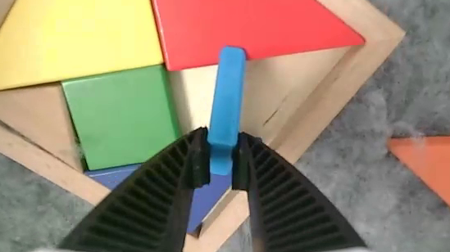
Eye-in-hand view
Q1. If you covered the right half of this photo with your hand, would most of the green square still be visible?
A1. Yes

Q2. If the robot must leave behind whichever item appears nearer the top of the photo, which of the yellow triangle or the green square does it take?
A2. The green square

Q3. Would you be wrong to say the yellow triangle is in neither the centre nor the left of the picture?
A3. Yes

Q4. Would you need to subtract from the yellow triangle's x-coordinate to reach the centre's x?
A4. No

